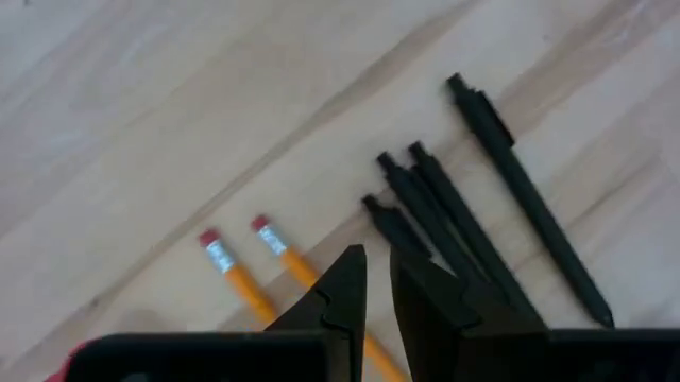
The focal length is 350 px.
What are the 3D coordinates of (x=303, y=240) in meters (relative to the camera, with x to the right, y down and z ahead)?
(-0.018, 0.021, 0.160)

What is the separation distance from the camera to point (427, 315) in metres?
0.07

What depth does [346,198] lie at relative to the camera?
0.16 m

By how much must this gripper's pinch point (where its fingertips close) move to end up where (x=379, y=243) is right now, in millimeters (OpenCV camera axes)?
(7, 4, 54)

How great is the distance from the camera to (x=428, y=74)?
0.16m

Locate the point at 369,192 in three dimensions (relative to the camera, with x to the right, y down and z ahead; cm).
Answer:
(1.2, -0.1, 16.1)

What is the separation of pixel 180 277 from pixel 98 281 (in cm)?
3.7

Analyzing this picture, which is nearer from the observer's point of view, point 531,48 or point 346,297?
point 346,297

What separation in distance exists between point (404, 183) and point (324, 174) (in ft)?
0.12

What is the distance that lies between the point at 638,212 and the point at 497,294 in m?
0.09

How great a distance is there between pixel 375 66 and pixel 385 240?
0.08 meters

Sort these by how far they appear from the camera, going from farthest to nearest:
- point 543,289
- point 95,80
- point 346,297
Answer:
point 543,289 → point 95,80 → point 346,297

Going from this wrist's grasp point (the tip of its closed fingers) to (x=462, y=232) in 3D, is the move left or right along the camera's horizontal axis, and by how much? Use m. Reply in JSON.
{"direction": "right", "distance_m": 0.045}

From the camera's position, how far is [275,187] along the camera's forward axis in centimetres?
15.8

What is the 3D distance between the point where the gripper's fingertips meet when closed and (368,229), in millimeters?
53

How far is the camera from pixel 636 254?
173mm

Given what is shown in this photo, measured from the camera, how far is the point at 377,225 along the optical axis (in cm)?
15.7

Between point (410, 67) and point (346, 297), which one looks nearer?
point (346, 297)

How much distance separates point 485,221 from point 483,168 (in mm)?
26

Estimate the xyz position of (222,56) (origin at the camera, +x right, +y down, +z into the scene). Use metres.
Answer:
(-0.054, -0.062, 0.153)

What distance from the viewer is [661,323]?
177 mm

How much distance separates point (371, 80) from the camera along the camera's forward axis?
0.16 m

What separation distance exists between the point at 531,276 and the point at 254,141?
0.15m

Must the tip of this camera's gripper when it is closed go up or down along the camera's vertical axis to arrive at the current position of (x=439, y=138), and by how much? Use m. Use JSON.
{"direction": "up", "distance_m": 0.046}

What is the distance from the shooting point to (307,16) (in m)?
0.15

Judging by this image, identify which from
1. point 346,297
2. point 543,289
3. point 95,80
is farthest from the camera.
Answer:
point 543,289

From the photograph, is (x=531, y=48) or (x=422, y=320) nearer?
(x=422, y=320)
